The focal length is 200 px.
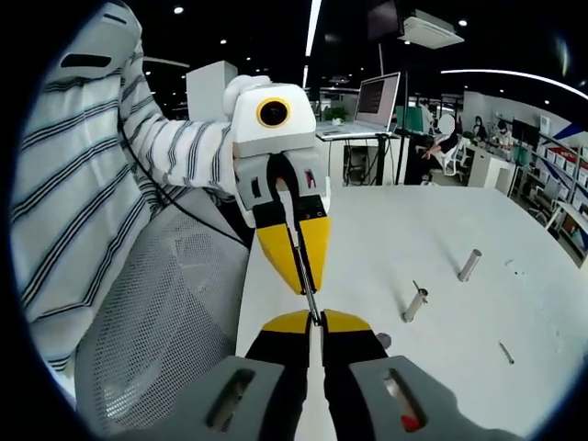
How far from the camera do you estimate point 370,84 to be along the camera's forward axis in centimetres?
68.0

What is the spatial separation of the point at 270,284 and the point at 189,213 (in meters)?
0.178

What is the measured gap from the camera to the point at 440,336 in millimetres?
194

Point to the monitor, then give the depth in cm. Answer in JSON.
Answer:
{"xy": [381, 100], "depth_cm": 61.0}

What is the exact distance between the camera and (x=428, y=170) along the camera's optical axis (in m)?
2.099

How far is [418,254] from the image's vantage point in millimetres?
344

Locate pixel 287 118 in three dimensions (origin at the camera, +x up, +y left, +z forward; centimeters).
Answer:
(8.8, 1.6, 14.3)

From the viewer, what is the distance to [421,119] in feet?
4.603

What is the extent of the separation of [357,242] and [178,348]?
14.43 inches

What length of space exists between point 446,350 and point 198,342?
33.8 centimetres

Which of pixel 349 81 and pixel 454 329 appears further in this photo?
pixel 349 81

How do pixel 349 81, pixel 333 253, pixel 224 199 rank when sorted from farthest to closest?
pixel 349 81 > pixel 224 199 > pixel 333 253

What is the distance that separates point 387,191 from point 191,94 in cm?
513.4

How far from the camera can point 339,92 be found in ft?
14.657

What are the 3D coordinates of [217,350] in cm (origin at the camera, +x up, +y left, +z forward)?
(-17.7, 12.5, 21.2)

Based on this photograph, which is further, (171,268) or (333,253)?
(333,253)

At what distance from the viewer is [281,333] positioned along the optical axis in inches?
3.24

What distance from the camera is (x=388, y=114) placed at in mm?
579
